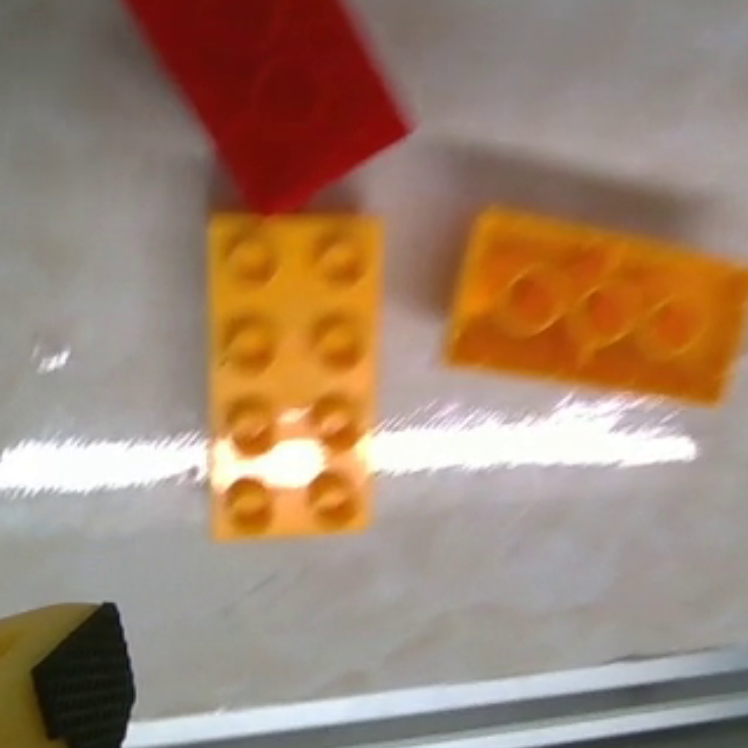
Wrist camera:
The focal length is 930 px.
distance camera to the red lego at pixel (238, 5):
151 millimeters
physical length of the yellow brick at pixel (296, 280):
62 millimeters
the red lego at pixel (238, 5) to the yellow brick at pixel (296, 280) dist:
48 millimeters
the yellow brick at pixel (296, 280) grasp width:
31 millimeters
